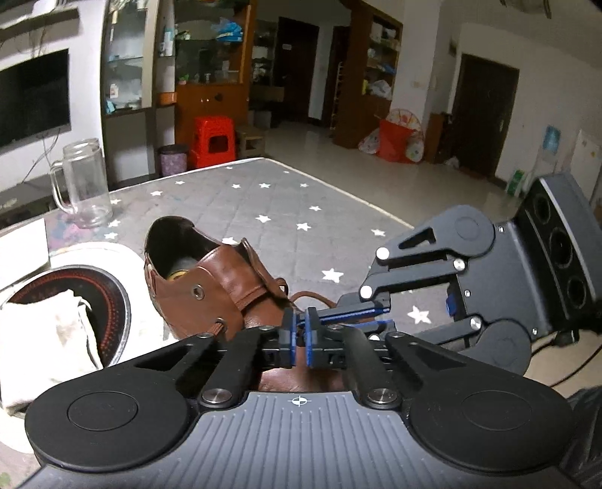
The camera sees point (497, 112) at a depth of 10.4 feet.
The depth of point (401, 71) is 10.8 feet.
The actual distance between point (401, 71) and point (497, 112) is close to 5.4 feet.
The direct distance between point (383, 197) and point (507, 201) works out to 7.4 feet.
In the real scene, point (82, 103) and point (75, 140) are separated by 1.0 feet, point to point.
